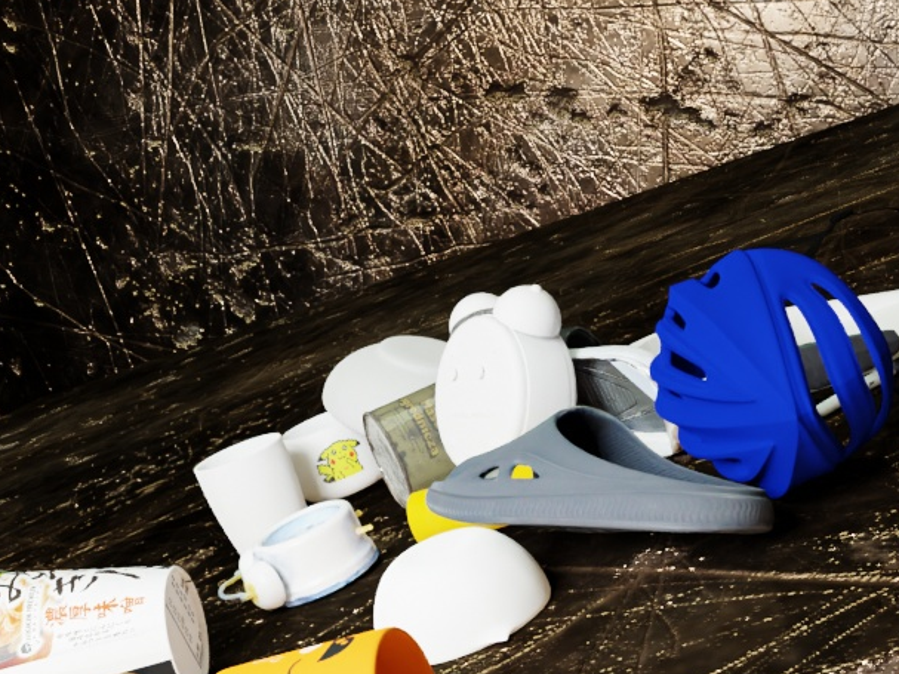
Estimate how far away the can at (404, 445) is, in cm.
115.0
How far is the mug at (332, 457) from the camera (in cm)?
130.2
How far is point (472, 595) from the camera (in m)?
0.817
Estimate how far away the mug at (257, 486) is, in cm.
121.6
